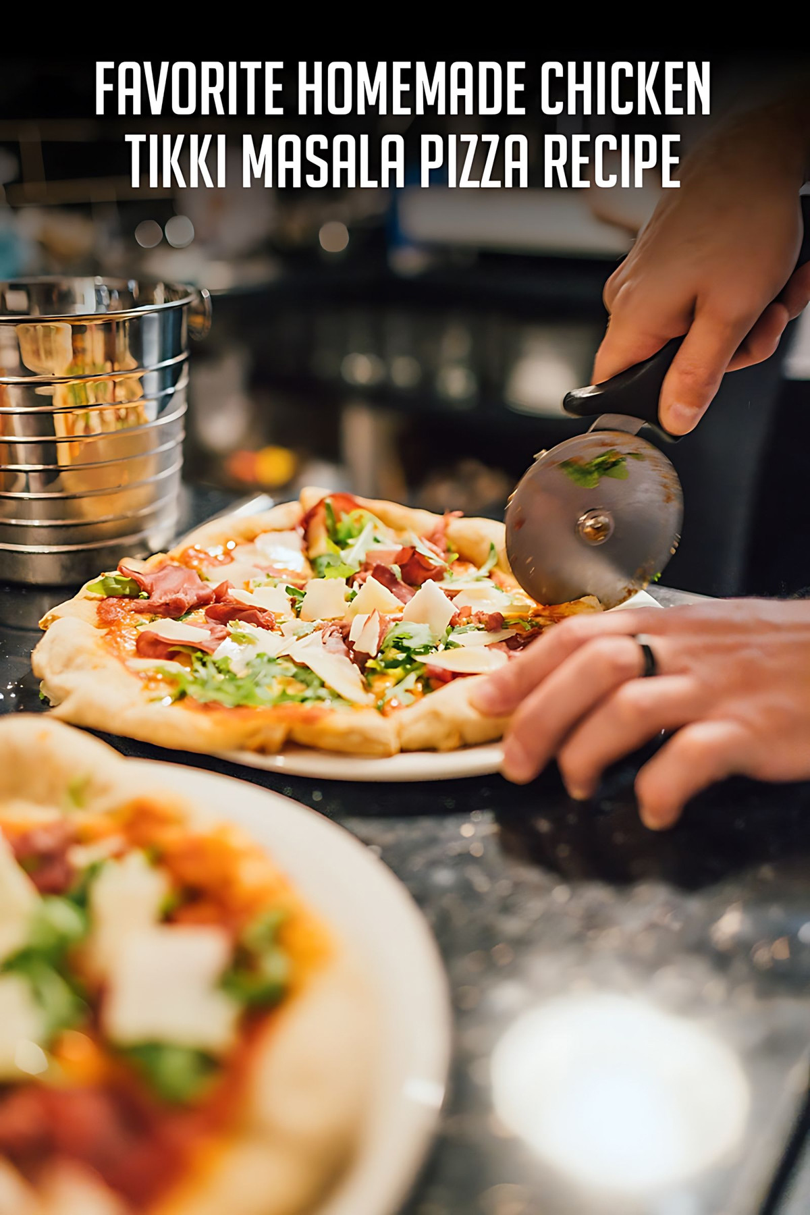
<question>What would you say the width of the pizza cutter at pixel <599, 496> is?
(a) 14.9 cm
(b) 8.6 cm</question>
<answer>b</answer>
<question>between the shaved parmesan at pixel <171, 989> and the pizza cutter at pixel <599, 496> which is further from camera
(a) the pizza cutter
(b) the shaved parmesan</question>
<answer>a</answer>
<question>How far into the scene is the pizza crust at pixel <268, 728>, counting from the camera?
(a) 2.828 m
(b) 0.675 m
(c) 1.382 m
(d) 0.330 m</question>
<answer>b</answer>
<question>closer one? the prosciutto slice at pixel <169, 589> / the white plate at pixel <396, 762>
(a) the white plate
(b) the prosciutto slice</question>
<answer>a</answer>
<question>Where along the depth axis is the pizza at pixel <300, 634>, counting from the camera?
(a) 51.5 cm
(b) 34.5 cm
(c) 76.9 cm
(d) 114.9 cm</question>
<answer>c</answer>
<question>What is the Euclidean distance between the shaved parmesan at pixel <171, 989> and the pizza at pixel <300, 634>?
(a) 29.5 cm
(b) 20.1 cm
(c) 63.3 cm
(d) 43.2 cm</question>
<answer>a</answer>
